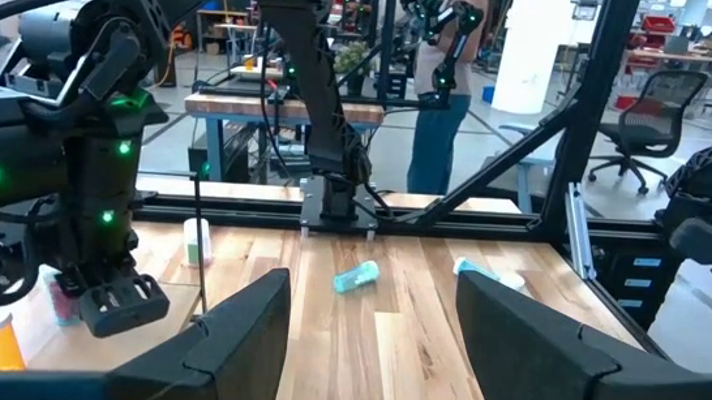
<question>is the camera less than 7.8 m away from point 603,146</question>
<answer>Yes</answer>
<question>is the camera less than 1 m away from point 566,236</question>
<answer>Yes</answer>
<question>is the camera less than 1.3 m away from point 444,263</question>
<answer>Yes</answer>
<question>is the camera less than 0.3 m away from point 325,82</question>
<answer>No</answer>
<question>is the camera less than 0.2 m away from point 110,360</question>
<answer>No</answer>
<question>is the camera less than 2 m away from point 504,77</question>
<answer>No</answer>
